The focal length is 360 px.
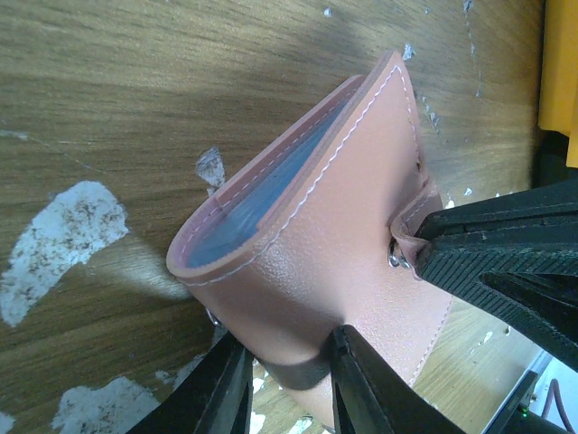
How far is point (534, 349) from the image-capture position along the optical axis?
473mm

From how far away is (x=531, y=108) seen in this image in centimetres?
21.9

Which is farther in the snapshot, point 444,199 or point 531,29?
point 531,29

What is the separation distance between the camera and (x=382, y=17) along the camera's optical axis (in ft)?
0.34

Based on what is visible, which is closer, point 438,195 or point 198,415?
point 198,415

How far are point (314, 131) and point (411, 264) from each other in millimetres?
45

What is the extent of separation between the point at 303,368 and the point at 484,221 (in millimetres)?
58

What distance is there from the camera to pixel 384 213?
0.10 metres

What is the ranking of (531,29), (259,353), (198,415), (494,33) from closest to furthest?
1. (198,415)
2. (259,353)
3. (494,33)
4. (531,29)

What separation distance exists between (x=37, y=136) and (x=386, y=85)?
71mm

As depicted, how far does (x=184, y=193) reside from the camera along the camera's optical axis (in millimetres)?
75

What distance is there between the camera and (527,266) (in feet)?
0.27

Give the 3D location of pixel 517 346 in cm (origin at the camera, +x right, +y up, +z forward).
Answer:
(25.3, -13.8, 38.5)

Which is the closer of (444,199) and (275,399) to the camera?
(275,399)

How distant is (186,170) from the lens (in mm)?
74

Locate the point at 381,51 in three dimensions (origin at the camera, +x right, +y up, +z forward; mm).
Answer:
(29, 52, 108)

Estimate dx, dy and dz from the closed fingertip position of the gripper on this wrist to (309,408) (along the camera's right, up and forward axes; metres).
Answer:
(0.006, -0.020, 0.007)

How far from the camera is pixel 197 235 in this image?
7.6 centimetres

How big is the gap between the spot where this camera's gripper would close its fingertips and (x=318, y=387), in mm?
13

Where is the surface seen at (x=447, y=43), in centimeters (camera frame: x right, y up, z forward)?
(6.0, 6.7, 13.3)

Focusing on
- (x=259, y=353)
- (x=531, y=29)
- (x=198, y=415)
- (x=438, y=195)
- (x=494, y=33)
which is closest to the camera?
(x=198, y=415)

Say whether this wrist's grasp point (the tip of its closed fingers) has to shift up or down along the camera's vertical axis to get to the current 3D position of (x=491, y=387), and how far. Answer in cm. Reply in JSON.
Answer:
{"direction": "down", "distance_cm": 12.9}

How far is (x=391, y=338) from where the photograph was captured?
0.387 ft

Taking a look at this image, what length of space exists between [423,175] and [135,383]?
3.70 inches

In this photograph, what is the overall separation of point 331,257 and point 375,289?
0.03 meters

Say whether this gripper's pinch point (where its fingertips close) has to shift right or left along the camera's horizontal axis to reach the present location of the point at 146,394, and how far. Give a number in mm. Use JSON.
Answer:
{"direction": "left", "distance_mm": 33}

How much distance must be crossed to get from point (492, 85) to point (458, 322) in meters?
0.14
